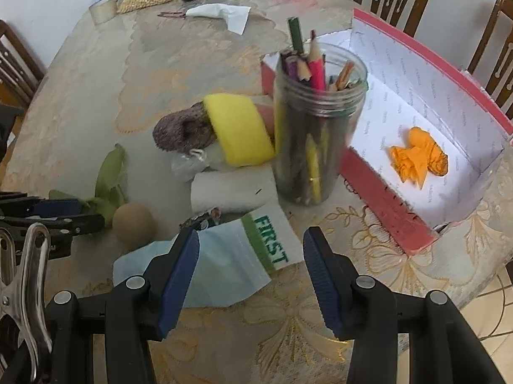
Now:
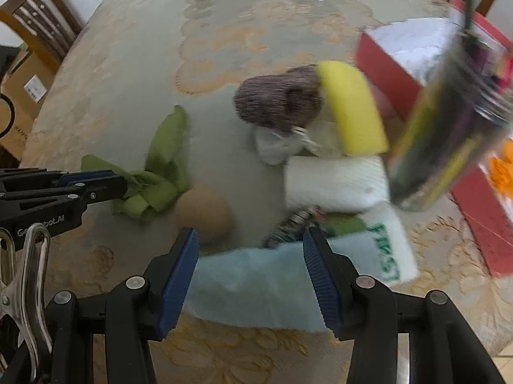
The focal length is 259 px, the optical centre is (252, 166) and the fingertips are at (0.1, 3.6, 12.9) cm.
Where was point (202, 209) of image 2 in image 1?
[132, 222]
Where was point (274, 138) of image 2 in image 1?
[182, 160]
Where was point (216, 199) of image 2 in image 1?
[143, 213]
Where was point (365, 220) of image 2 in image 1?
[254, 214]
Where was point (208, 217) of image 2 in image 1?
[137, 227]
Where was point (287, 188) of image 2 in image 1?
[192, 197]
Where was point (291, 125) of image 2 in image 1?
[190, 149]
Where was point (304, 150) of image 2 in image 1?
[207, 166]
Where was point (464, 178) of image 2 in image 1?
[350, 170]
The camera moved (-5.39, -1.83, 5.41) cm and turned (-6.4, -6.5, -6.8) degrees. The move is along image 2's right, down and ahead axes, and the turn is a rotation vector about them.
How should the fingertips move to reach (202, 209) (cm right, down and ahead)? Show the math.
Same point in image 1: (132, 222)
Lens distortion: too large to triangulate
Depth by eye ≈ 16.6 cm
Right of the camera = (x - centre x) * depth / focal length = (202 - 252) * 16.6 / 259 = -3.2 cm
Down from the camera = (y - centre y) * depth / focal length = (209 - 166) * 16.6 / 259 = 2.8 cm
From the fingertips = (right, down, depth) - fingertips = (-3.2, 2.8, 16.6) - (0.1, 3.6, 12.9) = (-3.3, -0.8, 3.7) cm
Would the fingertips close on that exact spot? no
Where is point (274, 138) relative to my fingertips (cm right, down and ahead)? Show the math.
Same point in image 1: (182, 160)
Lens distortion: small
With the camera's turn undone = (182, 160) rotated by (6.4, 6.5, 6.8) degrees = (215, 125)
Parallax in x = 215 - 274 = -59 px
Pixels from centre = 215 - 252 = -37 px
Depth = (focal length * move right - pixels from centre * move ahead) / parallax = (259 * (-5.39) - (-37) * 5.41) / (-59) = (-1396.01 - (-200.17)) / (-59) = -1195.84 / (-59) = 20.3 cm
Right of the camera = (x - centre x) * depth / focal length = (274 - 252) * 20.3 / 259 = 1.7 cm
Down from the camera = (y - centre y) * depth / focal length = (138 - 166) * 20.3 / 259 = -2.2 cm
From the fingertips = (right, down, depth) - fingertips = (1.7, -2.2, 20.3) - (0.1, 3.6, 12.9) = (1.6, -5.8, 7.4) cm
Would the fingertips close on that exact spot? no
